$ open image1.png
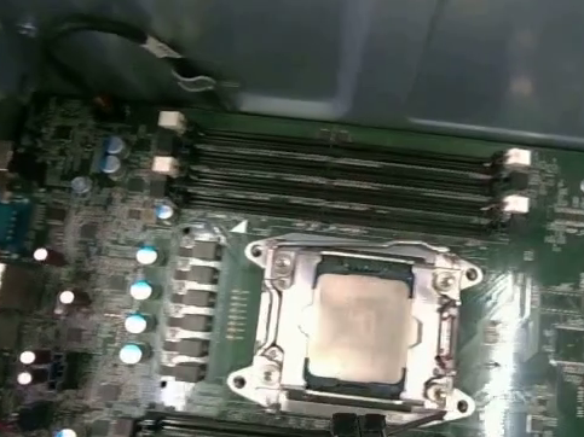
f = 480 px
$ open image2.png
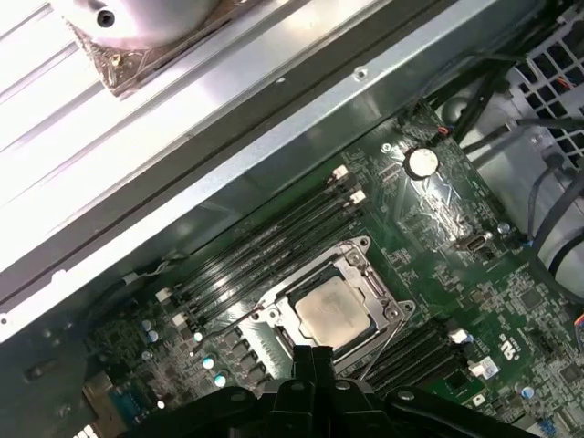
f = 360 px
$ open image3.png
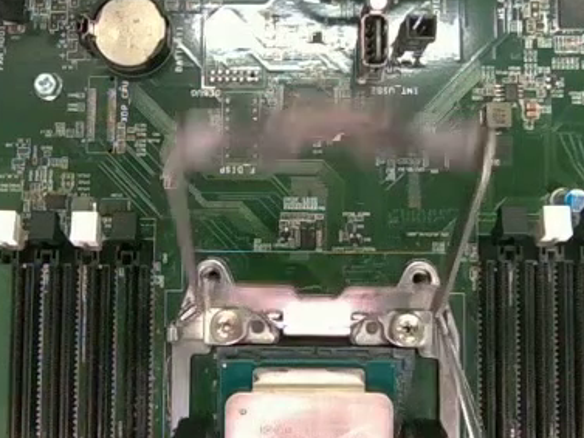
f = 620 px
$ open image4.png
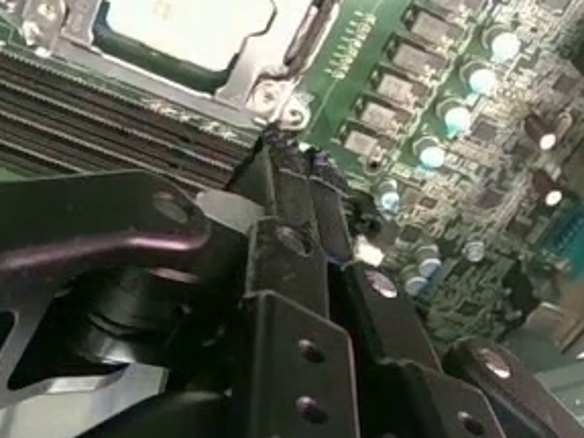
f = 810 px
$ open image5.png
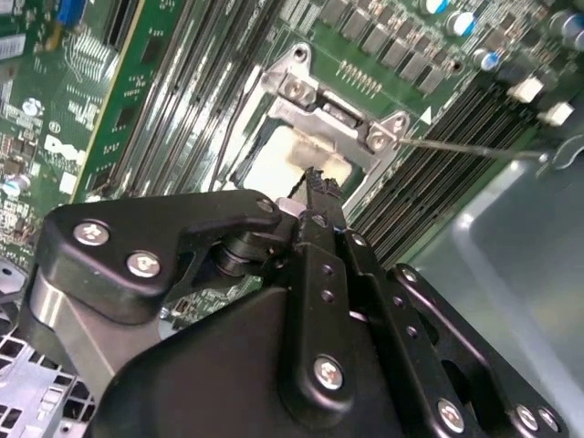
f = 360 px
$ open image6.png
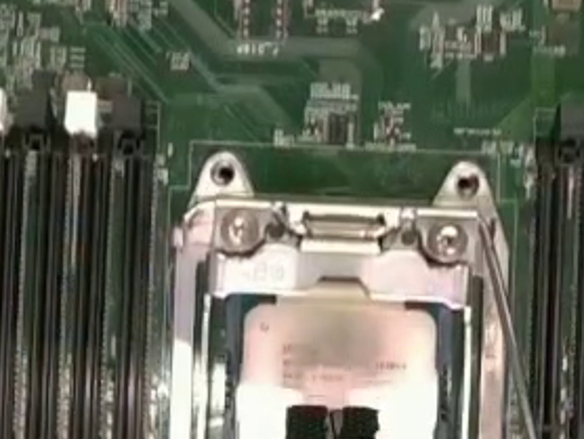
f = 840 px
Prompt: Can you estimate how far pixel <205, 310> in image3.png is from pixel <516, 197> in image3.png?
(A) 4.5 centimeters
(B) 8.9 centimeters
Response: B

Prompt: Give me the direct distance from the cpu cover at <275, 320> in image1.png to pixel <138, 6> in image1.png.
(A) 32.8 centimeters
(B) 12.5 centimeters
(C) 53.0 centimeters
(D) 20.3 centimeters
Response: B

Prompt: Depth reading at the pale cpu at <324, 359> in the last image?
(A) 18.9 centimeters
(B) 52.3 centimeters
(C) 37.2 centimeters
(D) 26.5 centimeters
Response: A

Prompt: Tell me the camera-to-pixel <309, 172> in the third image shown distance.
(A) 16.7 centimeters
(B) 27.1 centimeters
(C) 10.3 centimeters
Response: A

